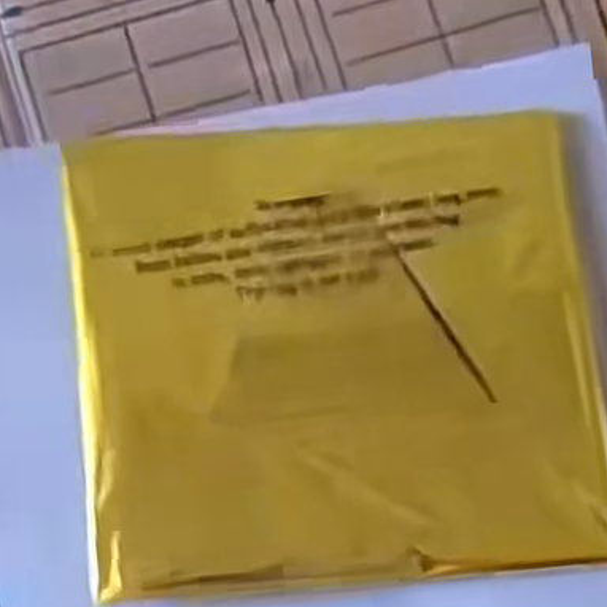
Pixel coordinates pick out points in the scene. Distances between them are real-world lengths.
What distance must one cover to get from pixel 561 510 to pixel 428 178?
99 mm

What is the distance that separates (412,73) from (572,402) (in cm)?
10.9

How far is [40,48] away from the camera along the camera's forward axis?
1.065 feet

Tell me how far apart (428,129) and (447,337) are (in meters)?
0.063

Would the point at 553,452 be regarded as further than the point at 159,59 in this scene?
No

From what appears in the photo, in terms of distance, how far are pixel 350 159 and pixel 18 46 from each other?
10.4cm

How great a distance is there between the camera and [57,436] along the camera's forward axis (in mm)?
278

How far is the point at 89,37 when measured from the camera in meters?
0.327

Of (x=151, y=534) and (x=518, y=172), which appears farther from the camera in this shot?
(x=518, y=172)

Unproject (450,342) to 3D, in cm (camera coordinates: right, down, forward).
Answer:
(4.0, 1.1, 29.9)

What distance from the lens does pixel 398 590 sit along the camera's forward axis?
0.938ft

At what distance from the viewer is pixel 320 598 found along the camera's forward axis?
0.283m

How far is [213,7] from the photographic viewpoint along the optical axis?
0.334 metres

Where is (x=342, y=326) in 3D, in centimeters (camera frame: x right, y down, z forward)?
(1.0, 0.7, 29.8)

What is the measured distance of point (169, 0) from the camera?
1.092ft

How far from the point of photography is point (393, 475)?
0.952ft

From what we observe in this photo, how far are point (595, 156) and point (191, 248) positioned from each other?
119 mm

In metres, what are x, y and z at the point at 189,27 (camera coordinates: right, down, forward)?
(-0.034, -0.082, 0.332)

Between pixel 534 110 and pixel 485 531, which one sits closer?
pixel 485 531

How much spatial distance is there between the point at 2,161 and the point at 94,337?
64 millimetres

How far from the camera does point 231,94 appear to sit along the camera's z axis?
327 mm
